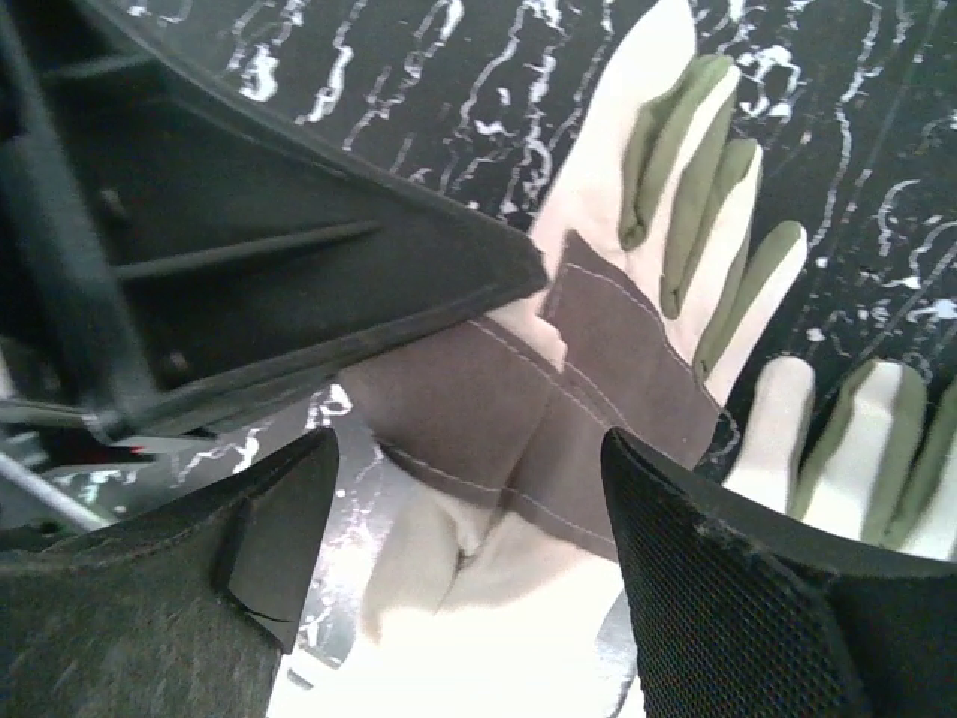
By how much, and which way, is the glove near (875,482) off to the side of the gripper? Answer in m. Return JSON. Count right as positive.
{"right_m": 0.176}

